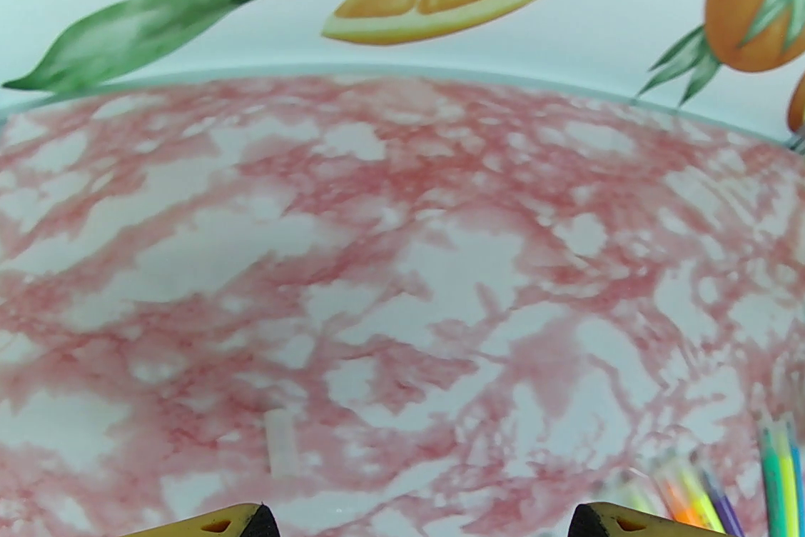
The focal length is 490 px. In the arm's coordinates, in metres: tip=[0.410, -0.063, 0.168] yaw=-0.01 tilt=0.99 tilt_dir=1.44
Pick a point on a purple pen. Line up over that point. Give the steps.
Purple pen: pixel (723, 508)
Where the gripper would land: (340, 526)
Offset right in the image ≈ 0.267 m
Offset up in the image ≈ -0.015 m (measured in the arm's xy plane; from this camera angle, the point appears above the landing spot)
Image right, in the arm's axes = (cos(yaw), sin(yaw)) = (cos(-0.01), sin(-0.01)) = (1.000, -0.010)
Image up, in the arm's axes = (-sin(yaw), cos(yaw)) = (0.010, 1.000)
Move = offset right · image right + offset up · image up = 0.267 · (1.000, -0.010) + (-0.015) · (0.010, 1.000) = (0.267, -0.018) m
Target = tip + move = (0.410, -0.063) + (0.267, -0.018) = (0.677, -0.081) m
Length of the move = √(0.267² + (-0.018)²) = 0.268 m
Lined up to begin with (within 0.02 m)? 0.268 ≥ 0.02, so no
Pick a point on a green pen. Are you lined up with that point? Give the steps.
Green pen: pixel (767, 451)
Where the gripper would land: (340, 526)
Offset right in the image ≈ 0.346 m
Offset up in the image ≈ 0.020 m
Image right, in the arm's axes = (cos(yaw), sin(yaw)) = (cos(-0.01), sin(-0.01)) = (1.000, -0.010)
Image up, in the arm's axes = (-sin(yaw), cos(yaw)) = (0.010, 1.000)
Move = offset right · image right + offset up · image up = 0.346 · (1.000, -0.010) + 0.020 · (0.010, 1.000) = (0.346, 0.017) m
Target = tip + move = (0.410, -0.063) + (0.346, 0.017) = (0.756, -0.046) m
Length of the move = √(0.346² + 0.017²) = 0.346 m
Lined up (within 0.02 m)? 0.346 ≥ 0.02, so no
